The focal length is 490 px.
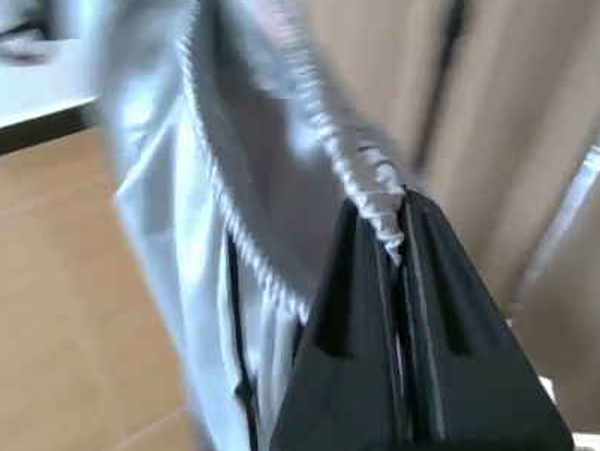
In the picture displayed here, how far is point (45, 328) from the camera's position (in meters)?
1.25

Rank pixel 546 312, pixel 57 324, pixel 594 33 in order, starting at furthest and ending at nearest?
1. pixel 57 324
2. pixel 546 312
3. pixel 594 33

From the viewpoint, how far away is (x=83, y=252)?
1.38 m

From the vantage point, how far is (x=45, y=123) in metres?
1.69

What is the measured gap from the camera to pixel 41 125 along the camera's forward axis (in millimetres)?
1688

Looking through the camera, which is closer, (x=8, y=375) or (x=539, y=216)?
(x=539, y=216)

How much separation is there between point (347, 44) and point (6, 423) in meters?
1.07

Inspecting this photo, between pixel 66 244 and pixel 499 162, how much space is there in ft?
3.79

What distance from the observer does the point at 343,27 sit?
0.92 m

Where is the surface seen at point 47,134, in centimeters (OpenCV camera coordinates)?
(-81.8, -29.8, 167.8)

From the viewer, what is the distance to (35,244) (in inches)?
55.51

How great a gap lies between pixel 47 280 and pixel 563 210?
123.7 cm

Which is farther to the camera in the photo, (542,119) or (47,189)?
(47,189)

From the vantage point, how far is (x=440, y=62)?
774 mm

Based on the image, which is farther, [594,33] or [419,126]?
[419,126]

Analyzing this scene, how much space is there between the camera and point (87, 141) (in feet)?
5.40

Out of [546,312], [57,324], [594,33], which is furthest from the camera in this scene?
[57,324]

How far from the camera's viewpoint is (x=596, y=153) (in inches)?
24.81

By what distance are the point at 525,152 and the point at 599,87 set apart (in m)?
0.16

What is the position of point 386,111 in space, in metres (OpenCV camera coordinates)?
(0.175, -0.226, 0.955)

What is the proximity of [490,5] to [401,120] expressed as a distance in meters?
0.31

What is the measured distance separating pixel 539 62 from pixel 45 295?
4.089ft

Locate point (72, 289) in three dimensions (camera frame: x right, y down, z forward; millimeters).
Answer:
(-574, 165, 1305)
